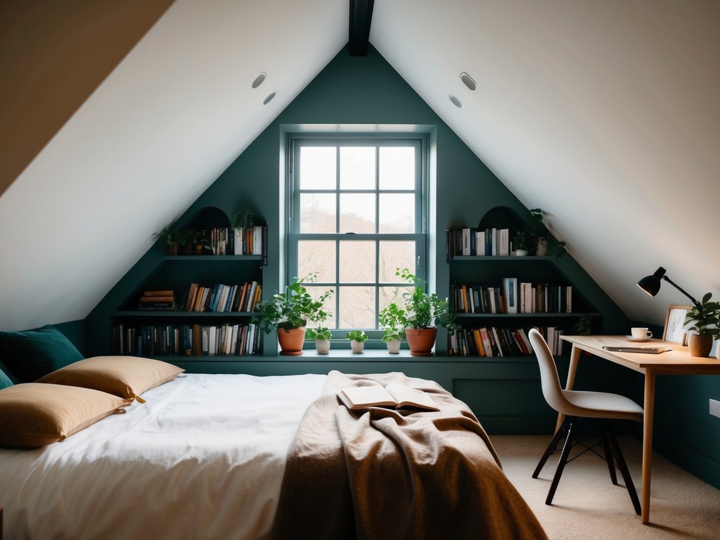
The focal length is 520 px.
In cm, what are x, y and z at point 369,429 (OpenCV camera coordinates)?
(4, 67, 221)

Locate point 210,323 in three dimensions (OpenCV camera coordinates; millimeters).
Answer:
(-1223, 439, 4299)

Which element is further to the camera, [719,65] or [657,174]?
[657,174]

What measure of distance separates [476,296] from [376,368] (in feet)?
3.23

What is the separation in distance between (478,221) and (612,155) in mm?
1566

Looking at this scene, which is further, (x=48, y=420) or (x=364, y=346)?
(x=364, y=346)

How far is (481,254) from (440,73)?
56.0 inches

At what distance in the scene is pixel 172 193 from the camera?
358cm

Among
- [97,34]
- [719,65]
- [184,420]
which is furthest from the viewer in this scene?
[184,420]

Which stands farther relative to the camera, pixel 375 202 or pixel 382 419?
pixel 375 202

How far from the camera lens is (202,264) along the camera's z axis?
4354mm

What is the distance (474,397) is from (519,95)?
2237 millimetres

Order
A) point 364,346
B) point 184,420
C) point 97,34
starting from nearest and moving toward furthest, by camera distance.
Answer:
point 97,34
point 184,420
point 364,346

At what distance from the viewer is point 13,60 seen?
194cm

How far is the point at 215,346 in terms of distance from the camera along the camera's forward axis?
406 centimetres

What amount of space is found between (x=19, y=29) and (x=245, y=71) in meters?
1.31

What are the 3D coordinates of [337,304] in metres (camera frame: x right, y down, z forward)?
(-0.19, 0.29, 4.47)

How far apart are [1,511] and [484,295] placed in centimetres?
337

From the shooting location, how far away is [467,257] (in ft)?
13.4

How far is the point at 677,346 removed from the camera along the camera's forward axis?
3.17 metres

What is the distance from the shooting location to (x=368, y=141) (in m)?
4.52

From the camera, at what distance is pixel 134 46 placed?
2.08 metres

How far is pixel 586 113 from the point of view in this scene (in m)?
2.56
